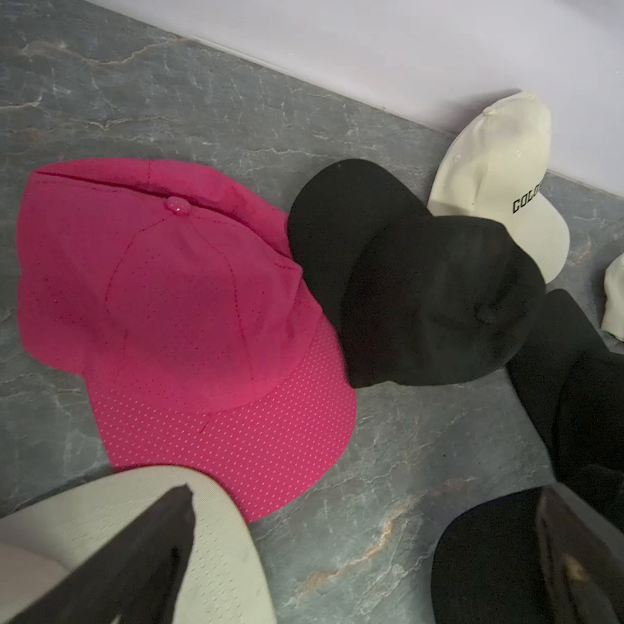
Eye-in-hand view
(1) Need to know how long the pink cap @ <168, 304> is before moving on.
Solution: 24.8 centimetres
